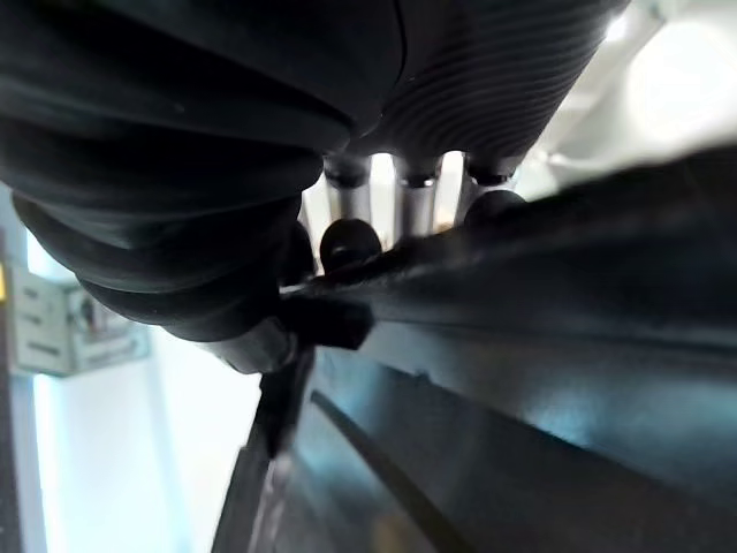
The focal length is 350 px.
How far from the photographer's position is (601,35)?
0.064 meters

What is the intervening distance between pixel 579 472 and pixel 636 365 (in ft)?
0.062

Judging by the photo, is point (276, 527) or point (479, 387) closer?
point (479, 387)

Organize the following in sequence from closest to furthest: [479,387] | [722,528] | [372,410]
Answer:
[722,528] < [479,387] < [372,410]

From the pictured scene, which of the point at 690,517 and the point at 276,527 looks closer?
the point at 690,517

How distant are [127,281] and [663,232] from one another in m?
0.083

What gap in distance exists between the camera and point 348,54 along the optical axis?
52 mm

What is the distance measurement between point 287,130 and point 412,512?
8.4 centimetres

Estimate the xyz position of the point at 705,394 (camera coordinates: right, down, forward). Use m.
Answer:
(0.043, 0.013, 0.043)

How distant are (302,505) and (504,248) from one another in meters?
0.089

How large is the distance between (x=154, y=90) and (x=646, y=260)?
0.064 m

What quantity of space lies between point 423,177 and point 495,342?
7.7 cm

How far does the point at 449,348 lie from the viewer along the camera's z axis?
6.8cm

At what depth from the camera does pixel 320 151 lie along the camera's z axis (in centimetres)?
6.6

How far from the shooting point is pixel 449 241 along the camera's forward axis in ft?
0.204

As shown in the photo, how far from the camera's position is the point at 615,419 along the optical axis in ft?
0.164

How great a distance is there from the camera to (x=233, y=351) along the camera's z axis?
9.2 centimetres

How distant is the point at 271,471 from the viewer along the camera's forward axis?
0.100m

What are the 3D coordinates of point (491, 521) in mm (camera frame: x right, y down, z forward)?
(26, 46, 71)

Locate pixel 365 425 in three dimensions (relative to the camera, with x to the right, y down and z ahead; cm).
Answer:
(0.1, 3.5, 9.0)

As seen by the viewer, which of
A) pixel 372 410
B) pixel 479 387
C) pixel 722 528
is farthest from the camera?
pixel 372 410

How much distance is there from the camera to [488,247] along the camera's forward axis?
5.6 centimetres
